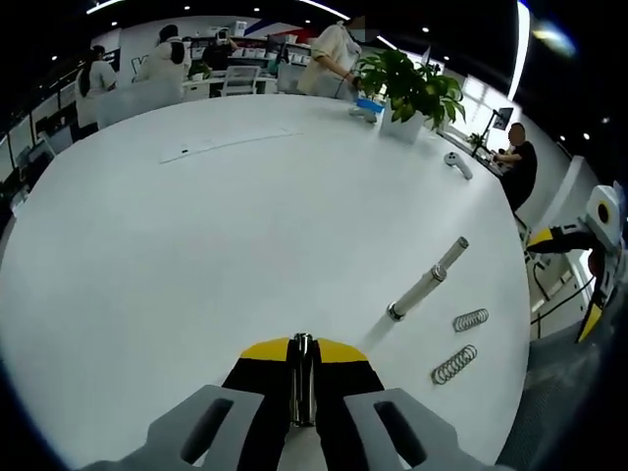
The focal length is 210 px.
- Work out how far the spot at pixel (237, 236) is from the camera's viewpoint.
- 17.6 cm
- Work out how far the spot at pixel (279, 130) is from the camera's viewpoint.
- 40.0 cm
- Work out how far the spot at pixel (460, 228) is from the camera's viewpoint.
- 27.8 cm
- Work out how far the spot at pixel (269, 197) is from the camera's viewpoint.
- 22.3 cm
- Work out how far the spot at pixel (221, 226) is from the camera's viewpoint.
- 18.1 cm
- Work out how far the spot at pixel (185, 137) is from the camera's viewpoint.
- 31.5 cm
